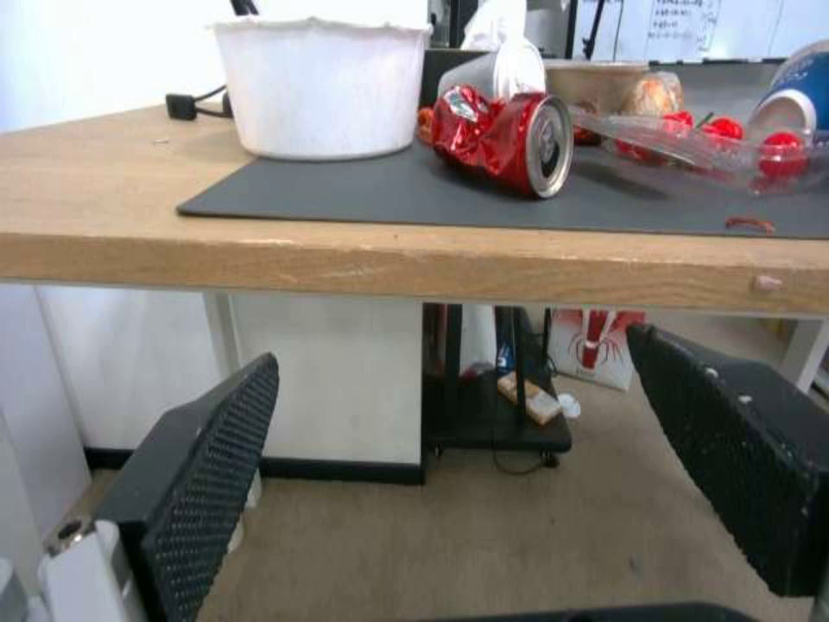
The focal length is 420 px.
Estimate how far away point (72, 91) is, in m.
0.822
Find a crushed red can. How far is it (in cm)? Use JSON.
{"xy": [505, 139], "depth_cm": 29.8}
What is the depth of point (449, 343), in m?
1.131
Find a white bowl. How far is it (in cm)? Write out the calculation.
Position in the image: (320, 86)
Edges: (228, 91), (422, 72)
Span in the image = √((422 − 228)² + (91 − 72)²) = 195 px
True span ≈ 18.2 cm
Depth = focal length × true span ÷ span in the image = 420 × 18.2 ÷ 195 = 39.2 cm
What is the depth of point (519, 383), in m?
1.169
